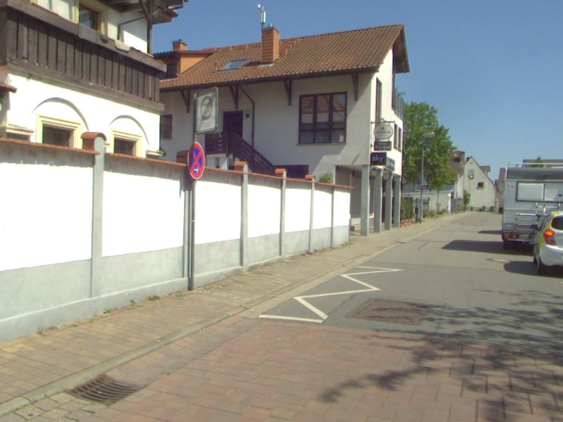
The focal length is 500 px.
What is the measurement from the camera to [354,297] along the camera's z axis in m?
8.75

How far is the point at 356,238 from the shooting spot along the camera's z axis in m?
21.4

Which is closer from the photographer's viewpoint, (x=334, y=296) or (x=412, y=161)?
(x=334, y=296)

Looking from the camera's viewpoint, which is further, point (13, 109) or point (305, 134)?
point (305, 134)

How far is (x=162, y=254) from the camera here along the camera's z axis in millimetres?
7708

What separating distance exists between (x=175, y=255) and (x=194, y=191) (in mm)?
1077

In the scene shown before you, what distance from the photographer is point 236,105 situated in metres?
24.6

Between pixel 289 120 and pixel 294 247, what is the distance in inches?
442

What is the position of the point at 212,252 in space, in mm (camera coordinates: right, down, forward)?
(-1296, 740, 9295)

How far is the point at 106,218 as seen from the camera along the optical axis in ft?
21.3

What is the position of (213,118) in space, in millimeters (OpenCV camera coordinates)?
(-1097, -1418, 7947)

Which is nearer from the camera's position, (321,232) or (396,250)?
(321,232)

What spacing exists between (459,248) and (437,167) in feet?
117

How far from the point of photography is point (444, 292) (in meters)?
9.67

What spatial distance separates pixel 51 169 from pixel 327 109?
19.1 m

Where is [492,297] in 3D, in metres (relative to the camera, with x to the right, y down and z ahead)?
(3.62, 1.46, 9.36)

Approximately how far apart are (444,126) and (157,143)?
4530cm

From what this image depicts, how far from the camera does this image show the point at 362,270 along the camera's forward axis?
1246cm

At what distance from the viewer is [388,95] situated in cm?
2610

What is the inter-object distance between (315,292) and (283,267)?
9.06ft

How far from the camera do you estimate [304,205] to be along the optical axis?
14188 mm

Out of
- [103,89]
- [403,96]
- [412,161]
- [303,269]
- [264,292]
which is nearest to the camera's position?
[264,292]

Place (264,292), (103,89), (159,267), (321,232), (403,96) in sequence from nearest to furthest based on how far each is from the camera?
(159,267) → (264,292) → (103,89) → (321,232) → (403,96)
